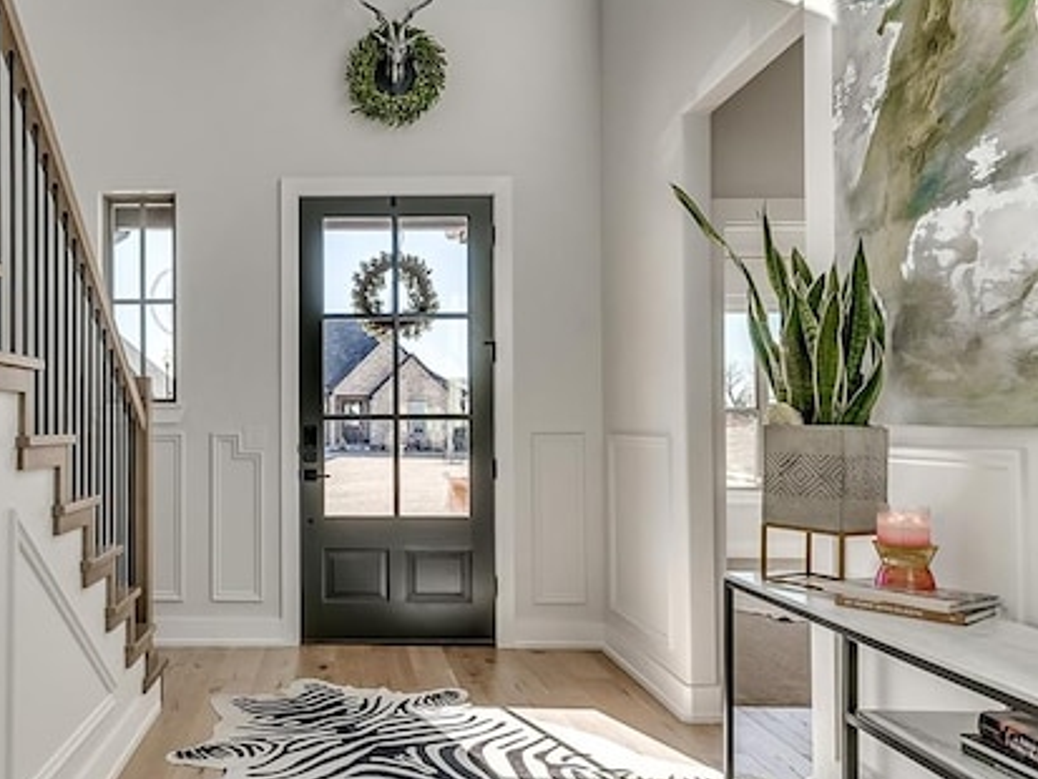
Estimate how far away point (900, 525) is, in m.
2.21
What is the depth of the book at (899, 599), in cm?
207.2
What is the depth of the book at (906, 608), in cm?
205.9
